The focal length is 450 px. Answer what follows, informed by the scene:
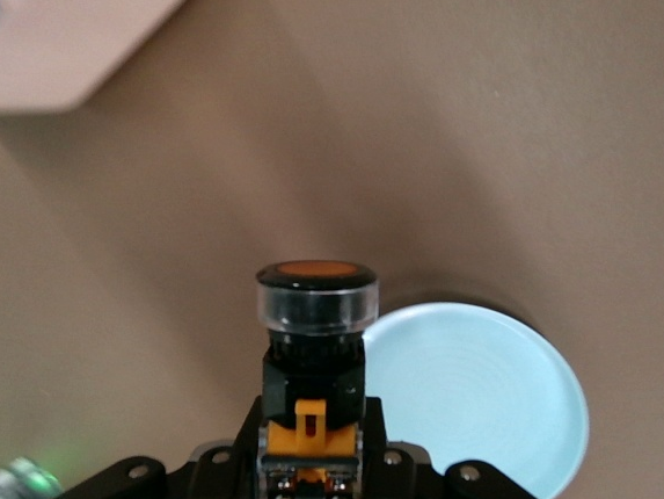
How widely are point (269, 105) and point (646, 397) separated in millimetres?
327

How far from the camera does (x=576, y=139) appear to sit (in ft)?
0.880

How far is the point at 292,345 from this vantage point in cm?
12.0

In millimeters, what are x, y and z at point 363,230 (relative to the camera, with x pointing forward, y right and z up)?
(319, 22, 13)

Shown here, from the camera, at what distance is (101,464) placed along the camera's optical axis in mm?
452

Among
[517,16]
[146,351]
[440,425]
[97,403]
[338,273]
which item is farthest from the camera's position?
[97,403]

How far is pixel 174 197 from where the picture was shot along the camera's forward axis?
1.168 feet

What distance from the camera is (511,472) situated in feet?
1.055

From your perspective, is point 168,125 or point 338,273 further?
point 168,125

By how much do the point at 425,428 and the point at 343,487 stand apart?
240 millimetres

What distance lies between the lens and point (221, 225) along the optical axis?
0.350 meters

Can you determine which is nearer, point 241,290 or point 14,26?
point 14,26

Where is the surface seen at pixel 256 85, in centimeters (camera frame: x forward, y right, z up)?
(31.6, -5.2, 11.4)

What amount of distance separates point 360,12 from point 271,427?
26.1 centimetres

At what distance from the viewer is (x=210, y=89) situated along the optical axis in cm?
32.7

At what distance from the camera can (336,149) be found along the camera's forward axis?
311mm

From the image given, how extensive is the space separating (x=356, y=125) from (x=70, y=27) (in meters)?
0.180

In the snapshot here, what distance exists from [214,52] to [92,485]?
288mm

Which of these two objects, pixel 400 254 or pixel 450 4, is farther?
pixel 400 254

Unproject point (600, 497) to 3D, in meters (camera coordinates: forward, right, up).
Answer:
(0.316, 0.199, -0.183)

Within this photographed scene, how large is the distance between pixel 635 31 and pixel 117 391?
1.589ft

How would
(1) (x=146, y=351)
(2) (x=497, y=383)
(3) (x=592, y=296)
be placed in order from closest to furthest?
(3) (x=592, y=296) < (2) (x=497, y=383) < (1) (x=146, y=351)

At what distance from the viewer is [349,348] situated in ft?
0.405
